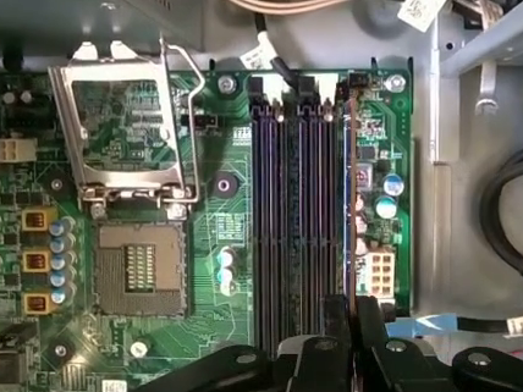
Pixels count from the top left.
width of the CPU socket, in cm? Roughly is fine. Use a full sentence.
From the image, the width of the CPU socket is estimated at 4 cm.

